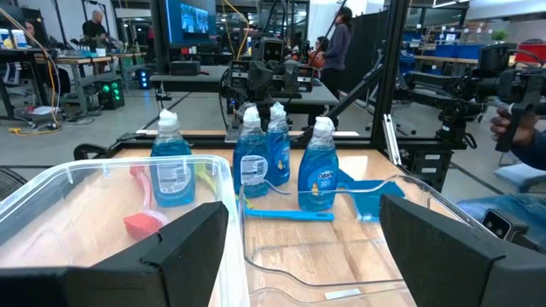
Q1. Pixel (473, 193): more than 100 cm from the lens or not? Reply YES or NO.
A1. YES

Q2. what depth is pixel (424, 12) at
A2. 441.6 cm

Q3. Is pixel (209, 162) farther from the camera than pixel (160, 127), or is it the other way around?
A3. pixel (160, 127)

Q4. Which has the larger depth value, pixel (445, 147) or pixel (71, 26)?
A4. pixel (71, 26)

